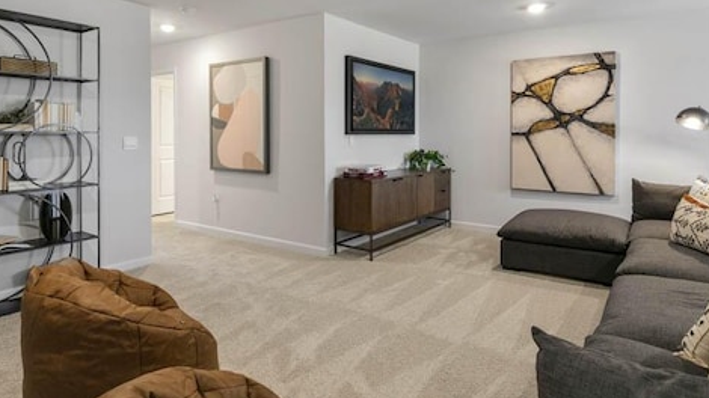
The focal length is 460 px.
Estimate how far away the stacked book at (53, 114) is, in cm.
335.4
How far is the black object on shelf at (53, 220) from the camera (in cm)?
336.3
